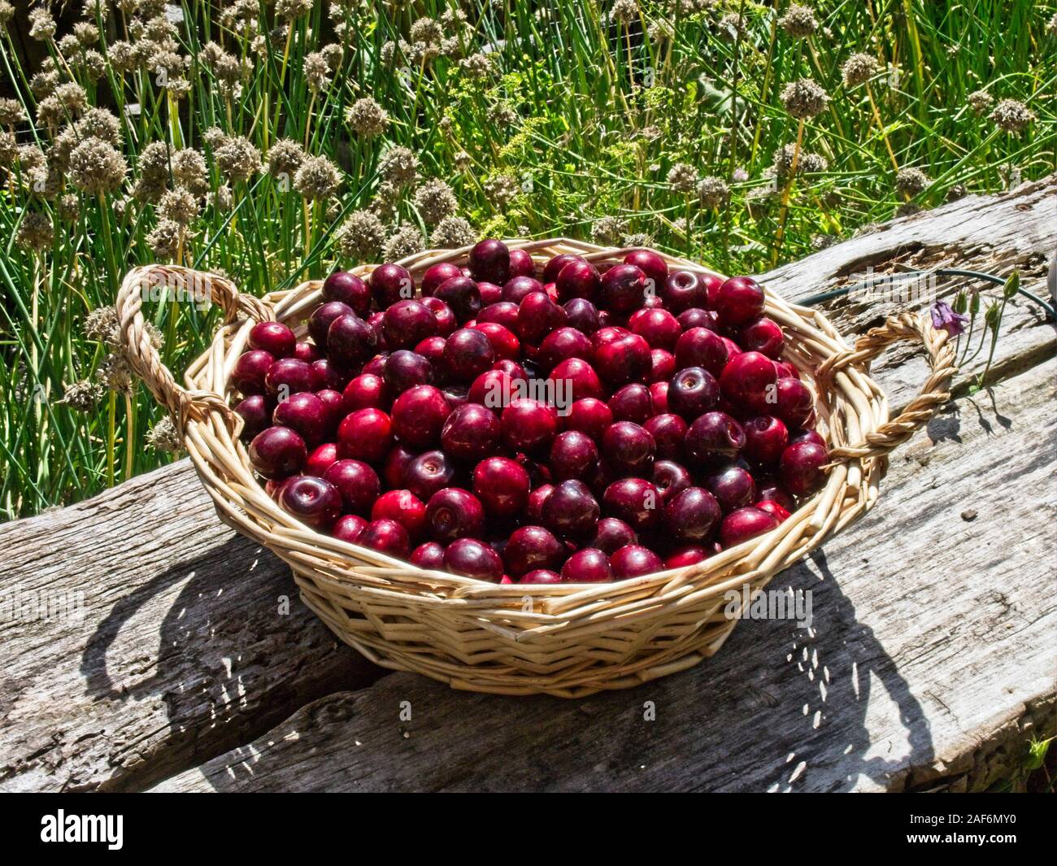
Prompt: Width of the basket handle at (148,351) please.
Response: ~6.5 centimetres.

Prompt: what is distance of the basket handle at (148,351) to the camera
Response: ~65.4 centimetres.

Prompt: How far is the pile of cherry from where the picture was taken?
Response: ~65.1 centimetres.

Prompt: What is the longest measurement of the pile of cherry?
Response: ~24.0 centimetres.

